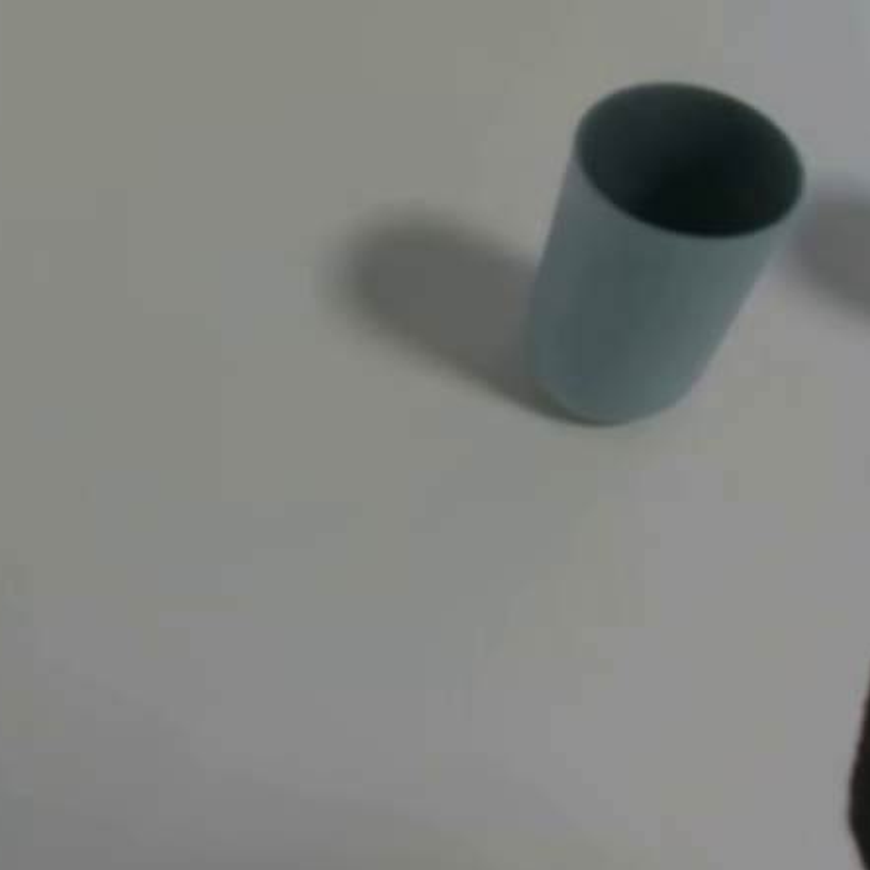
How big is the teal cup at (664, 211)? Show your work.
Physical size ≈ 10.2 cm
Endpoints: (566, 409), (723, 96)
Size in the image = √((723 - 566)² + (409 - 96)²) = 350 px
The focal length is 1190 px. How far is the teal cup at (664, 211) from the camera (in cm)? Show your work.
Depth = focal length × physical size / size in the image = 1190 × 10.2 / 350 = 34.7 cm
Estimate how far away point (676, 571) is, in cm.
35.2
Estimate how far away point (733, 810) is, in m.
0.305
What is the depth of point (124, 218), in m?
0.434
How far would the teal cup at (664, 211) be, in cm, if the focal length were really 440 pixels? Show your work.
Depth = focal length × physical size / size in the image = 440 × 10.2 / 350 = 12.8 cm
